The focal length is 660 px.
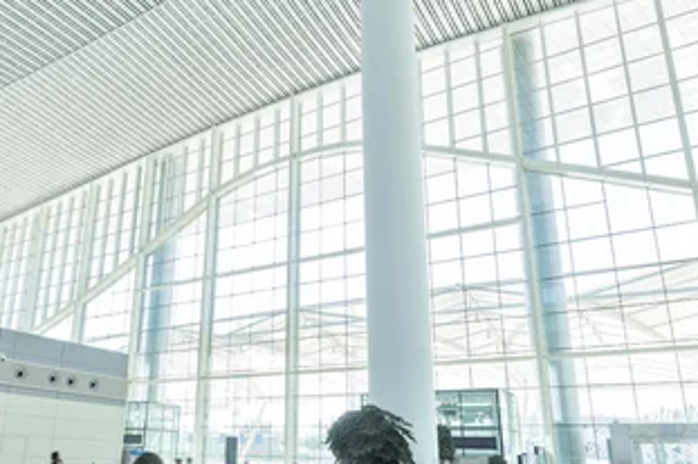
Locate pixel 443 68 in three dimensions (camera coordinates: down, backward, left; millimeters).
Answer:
(-5994, -25495, -3271)

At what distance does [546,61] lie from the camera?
23709 mm

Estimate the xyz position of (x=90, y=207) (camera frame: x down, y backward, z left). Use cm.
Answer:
(-126, -3169, 1312)

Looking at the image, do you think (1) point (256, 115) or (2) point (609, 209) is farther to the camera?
(1) point (256, 115)

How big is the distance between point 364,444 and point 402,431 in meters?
0.71

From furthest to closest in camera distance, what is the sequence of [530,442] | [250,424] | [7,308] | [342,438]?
[7,308] → [250,424] → [530,442] → [342,438]

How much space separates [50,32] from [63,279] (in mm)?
15187

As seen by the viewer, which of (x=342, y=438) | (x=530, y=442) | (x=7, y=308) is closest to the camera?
(x=342, y=438)

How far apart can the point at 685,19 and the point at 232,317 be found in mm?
18168

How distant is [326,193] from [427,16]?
733cm

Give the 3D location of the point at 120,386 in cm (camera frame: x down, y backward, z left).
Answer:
(464, -1858, 685)

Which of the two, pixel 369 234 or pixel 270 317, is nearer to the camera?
pixel 369 234

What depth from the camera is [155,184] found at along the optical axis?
3013 centimetres

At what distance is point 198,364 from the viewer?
25998 mm

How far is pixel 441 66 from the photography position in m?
25.5

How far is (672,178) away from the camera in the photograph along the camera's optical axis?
2086cm

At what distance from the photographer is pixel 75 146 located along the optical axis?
89.3 ft

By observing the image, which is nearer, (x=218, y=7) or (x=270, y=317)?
(x=218, y=7)

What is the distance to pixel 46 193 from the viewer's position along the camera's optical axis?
103ft

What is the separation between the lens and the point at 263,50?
23.6 m

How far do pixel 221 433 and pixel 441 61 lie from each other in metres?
16.4

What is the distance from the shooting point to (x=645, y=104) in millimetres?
22030

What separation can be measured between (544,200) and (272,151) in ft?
36.7
